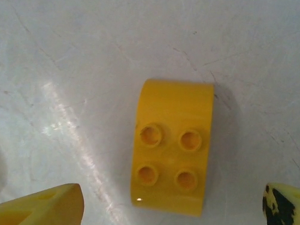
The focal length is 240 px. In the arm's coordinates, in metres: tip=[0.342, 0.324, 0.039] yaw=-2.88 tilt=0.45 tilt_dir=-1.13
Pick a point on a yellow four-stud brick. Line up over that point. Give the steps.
Yellow four-stud brick: pixel (172, 144)
Going straight down, the gripper lands at: (173, 192)
Offset right in the picture ≈ -0.001 m
Offset up in the picture ≈ 0.020 m
Picture right, in the arm's axes = (cos(yaw), sin(yaw)) = (cos(-2.88), sin(-2.88)) = (-0.966, -0.259)
Picture up, in the arm's axes = (-sin(yaw), cos(yaw)) = (0.259, -0.966)
Move = offset right · picture right + offset up · picture up = -0.001 · (-0.966, -0.259) + 0.020 · (0.259, -0.966) = (0.006, -0.019) m
Goal = tip + move = (0.342, 0.324) + (0.006, -0.019) = (0.348, 0.305) m
Length of the move = √(0.006² + (-0.019)²) = 0.01992 m
Lined up to begin with (within 0.02 m)? 0.01992 < 0.02, so yes
